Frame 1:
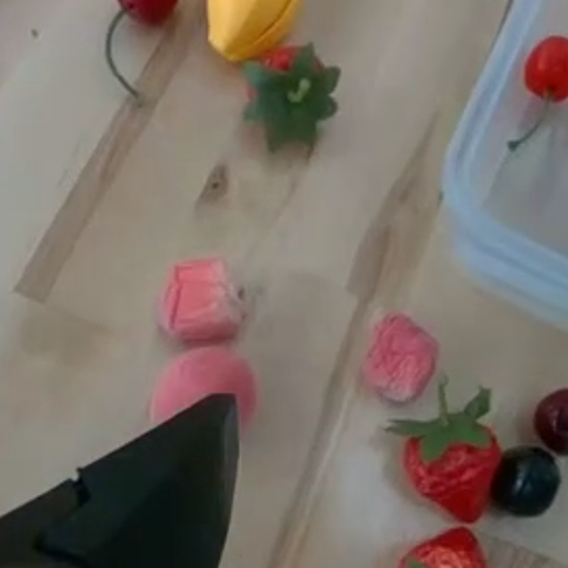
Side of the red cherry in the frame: right.
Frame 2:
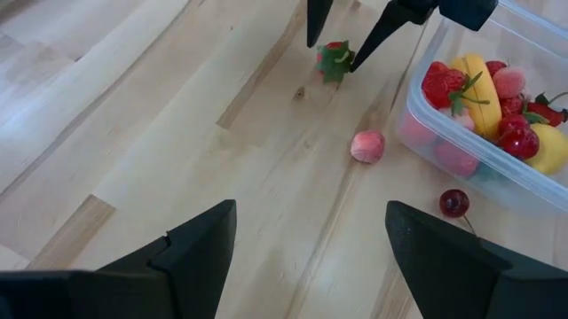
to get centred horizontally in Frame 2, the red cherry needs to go left.
